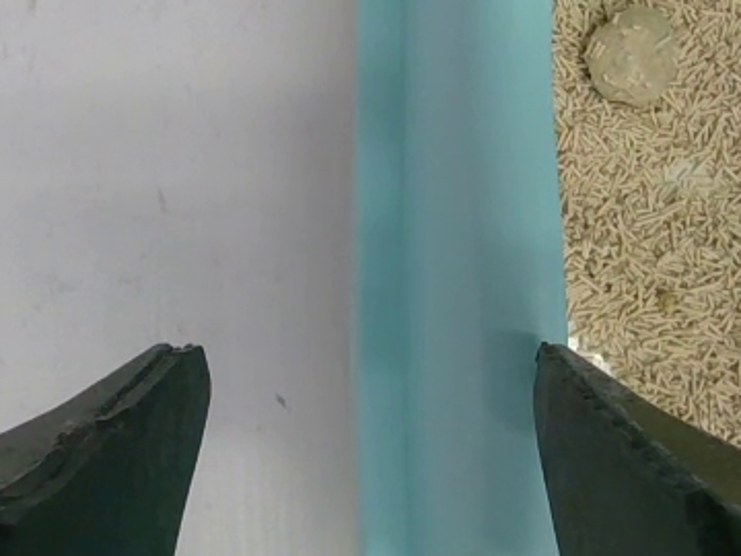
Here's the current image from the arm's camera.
In a straight line, how far is the teal litter box at (x=460, y=239) from the fingertips (cm)? Digits only.
3.8
